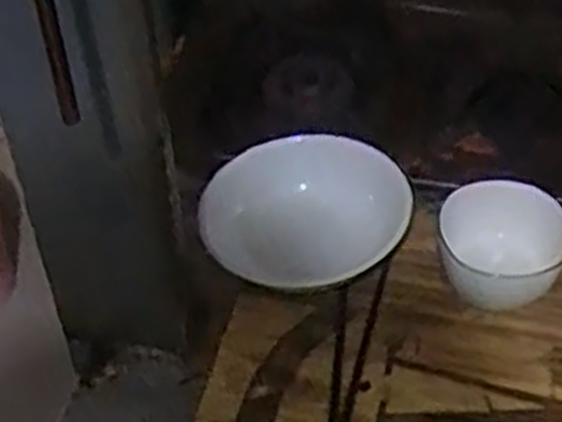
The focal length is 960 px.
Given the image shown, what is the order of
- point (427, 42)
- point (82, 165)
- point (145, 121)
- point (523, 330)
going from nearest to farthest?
point (145, 121), point (82, 165), point (523, 330), point (427, 42)

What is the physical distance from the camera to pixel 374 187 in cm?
78.6

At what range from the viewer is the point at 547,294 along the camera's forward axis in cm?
75.0

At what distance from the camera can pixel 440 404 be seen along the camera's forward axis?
698mm

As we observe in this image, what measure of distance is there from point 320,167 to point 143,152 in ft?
0.673

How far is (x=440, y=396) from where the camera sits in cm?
70.3

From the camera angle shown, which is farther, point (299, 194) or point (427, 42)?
point (427, 42)

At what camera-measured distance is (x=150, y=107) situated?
58.3 centimetres

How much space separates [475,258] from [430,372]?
11.3cm

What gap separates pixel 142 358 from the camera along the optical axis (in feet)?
2.487

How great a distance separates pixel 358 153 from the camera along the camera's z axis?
79.8cm

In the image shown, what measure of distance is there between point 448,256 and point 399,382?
0.389 ft

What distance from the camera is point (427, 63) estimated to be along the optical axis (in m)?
0.940

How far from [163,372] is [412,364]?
0.635 ft

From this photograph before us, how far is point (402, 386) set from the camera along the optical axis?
2.327ft

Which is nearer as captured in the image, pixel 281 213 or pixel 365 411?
pixel 365 411

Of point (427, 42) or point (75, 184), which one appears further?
point (427, 42)

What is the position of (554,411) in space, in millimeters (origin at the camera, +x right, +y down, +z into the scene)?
(198, 145, 689)

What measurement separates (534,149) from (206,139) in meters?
0.327

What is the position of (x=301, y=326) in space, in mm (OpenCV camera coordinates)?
(16, 90, 749)

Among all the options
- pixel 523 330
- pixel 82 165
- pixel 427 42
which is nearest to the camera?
pixel 82 165

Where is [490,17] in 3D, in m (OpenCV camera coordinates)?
(0.211, -0.195, 0.959)
